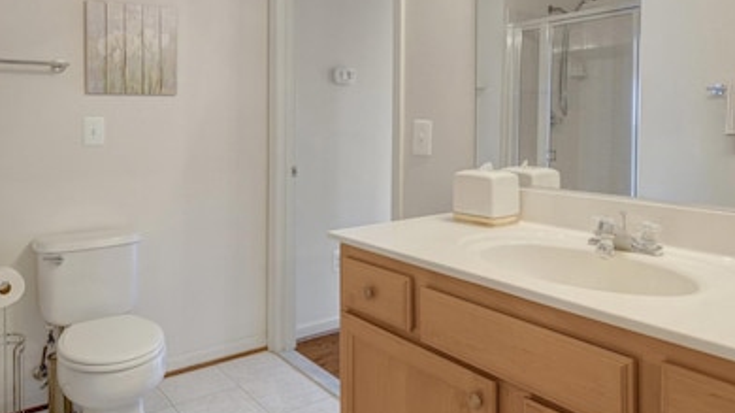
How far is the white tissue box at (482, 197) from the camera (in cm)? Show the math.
Edge pixels: (452, 197), (520, 198)
Actual size ≈ 19.7 cm
Apparent size = √((520 − 452)² + (198 − 197)²) = 68 px
Focal length ≈ 530 px
Distance = focal length × actual size ÷ apparent size = 530 × 19.7 ÷ 68 = 153.5 cm
